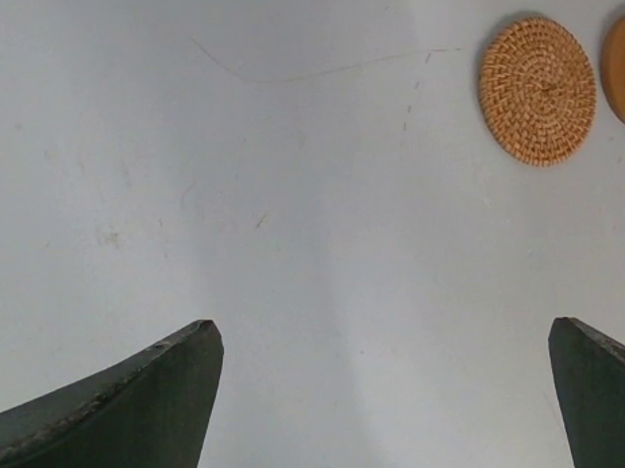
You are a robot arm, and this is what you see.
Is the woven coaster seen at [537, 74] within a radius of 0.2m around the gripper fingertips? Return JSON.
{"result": false}
